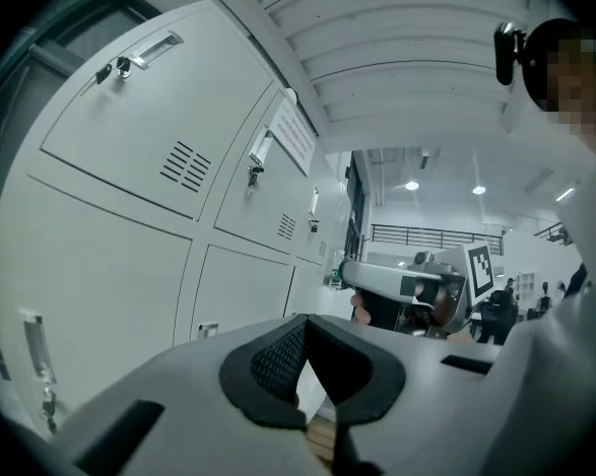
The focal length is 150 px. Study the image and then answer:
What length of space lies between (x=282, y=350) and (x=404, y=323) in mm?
175

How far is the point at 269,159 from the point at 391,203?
21.132 feet

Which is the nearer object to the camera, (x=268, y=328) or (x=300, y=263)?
(x=268, y=328)

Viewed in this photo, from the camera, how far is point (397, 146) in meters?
1.17

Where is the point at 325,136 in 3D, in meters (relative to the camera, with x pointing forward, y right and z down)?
(1.408, 0.275, -1.053)

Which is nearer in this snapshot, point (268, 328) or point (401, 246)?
point (268, 328)

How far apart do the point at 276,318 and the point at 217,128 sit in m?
0.49

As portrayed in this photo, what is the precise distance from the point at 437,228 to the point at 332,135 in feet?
19.06

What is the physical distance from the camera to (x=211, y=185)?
0.24m

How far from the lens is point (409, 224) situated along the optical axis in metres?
5.07

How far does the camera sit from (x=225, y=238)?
0.28 m

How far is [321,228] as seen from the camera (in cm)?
65.0

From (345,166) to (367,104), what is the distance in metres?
1.28

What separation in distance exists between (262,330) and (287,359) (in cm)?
2.3

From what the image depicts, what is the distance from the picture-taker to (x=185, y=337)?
0.21 metres

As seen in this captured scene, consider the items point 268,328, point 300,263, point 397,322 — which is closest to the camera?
point 268,328

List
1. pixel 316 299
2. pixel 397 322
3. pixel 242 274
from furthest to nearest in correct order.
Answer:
1. pixel 316 299
2. pixel 242 274
3. pixel 397 322

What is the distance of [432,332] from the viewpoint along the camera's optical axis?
4.51 inches

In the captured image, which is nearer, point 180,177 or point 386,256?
point 180,177

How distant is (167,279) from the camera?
0.19 meters

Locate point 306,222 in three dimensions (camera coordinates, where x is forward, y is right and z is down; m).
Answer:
(0.535, 0.028, -0.054)

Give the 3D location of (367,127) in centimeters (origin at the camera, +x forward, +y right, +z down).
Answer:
(121.8, 65.6, -107.6)

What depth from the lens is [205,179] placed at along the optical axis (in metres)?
0.23
